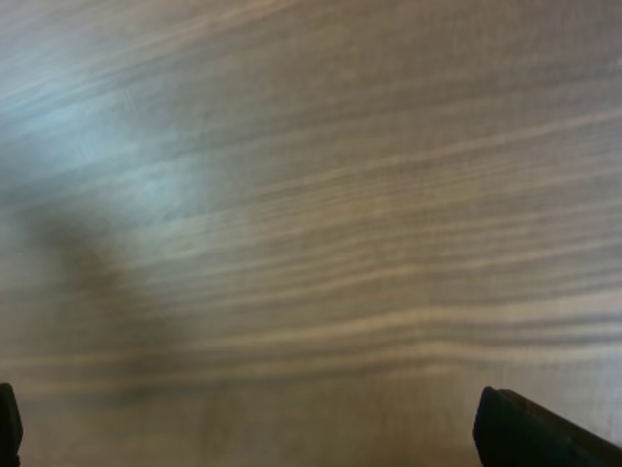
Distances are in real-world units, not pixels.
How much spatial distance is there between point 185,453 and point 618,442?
0.309 m

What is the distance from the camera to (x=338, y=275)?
13.49 inches

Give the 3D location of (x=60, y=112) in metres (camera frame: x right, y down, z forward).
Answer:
(-0.206, -0.100, 0.370)

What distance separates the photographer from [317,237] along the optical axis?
1.123 feet

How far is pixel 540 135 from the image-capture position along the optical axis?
308mm

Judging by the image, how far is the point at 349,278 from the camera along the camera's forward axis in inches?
13.45

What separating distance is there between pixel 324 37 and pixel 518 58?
0.121 metres

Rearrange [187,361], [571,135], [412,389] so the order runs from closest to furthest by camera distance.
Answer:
[571,135] → [412,389] → [187,361]

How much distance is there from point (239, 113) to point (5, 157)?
22.0 centimetres

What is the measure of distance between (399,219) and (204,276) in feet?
0.497

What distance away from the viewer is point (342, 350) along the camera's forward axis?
34.9cm

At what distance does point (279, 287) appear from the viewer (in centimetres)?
35.2

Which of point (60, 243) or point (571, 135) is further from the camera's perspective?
point (60, 243)

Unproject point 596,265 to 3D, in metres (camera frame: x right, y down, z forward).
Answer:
(0.174, 0.019, 0.312)

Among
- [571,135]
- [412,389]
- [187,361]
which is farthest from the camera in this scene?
[187,361]

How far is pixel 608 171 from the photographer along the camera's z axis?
0.304 meters

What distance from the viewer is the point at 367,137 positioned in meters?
0.328

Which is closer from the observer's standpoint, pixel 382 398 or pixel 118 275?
pixel 382 398

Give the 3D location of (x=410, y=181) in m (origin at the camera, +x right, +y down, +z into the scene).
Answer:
(0.065, -0.035, 0.326)

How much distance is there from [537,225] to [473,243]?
0.039 metres

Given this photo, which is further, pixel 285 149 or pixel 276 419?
pixel 276 419

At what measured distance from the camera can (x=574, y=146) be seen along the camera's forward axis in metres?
0.306

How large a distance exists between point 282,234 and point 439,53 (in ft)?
0.517
